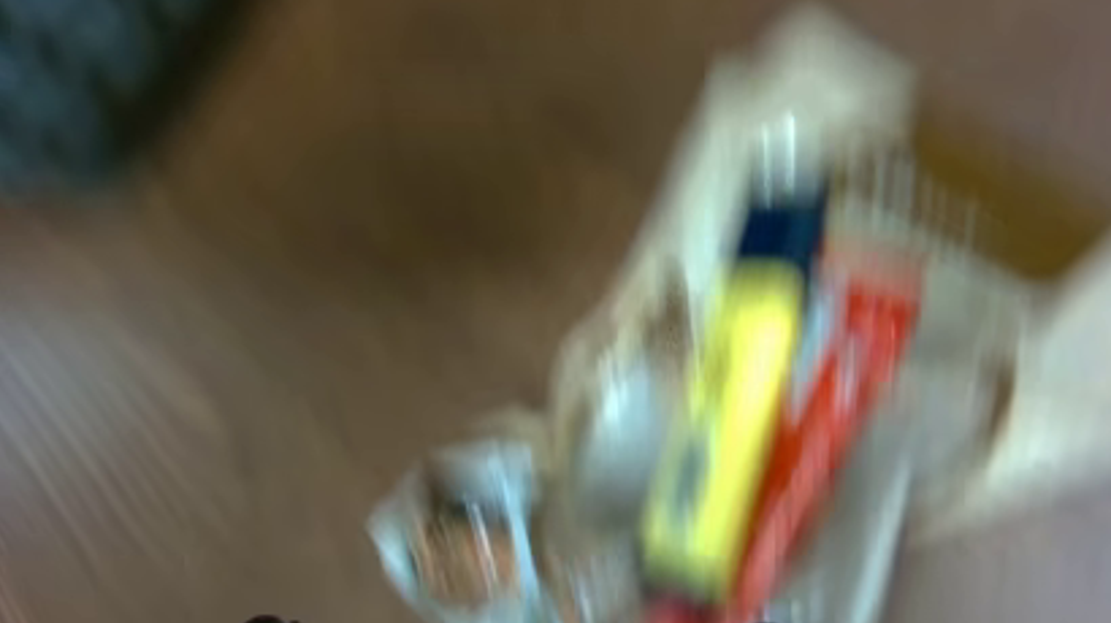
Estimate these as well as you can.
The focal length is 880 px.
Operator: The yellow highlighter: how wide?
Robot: About 24 mm, judging by the image.
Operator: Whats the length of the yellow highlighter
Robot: About 106 mm.
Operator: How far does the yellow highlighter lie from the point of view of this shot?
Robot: Roughly 218 mm from the viewpoint.
